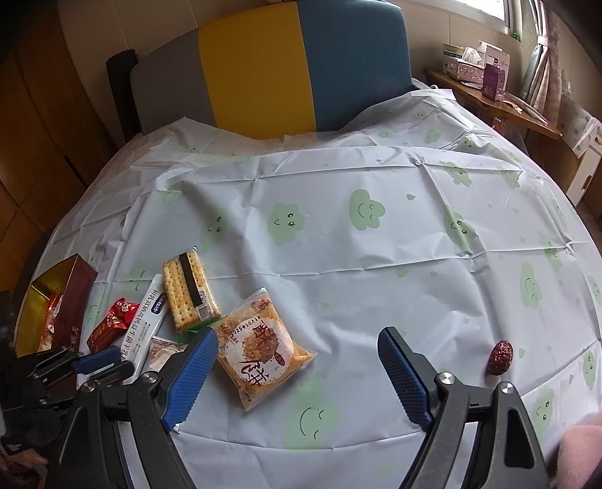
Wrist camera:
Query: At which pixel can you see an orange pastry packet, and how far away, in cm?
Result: (259, 344), 17.4 cm
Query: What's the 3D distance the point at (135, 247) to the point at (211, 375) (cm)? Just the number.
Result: 22.3
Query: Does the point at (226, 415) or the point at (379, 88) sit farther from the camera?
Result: point at (379, 88)
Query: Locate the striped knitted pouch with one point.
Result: not in view
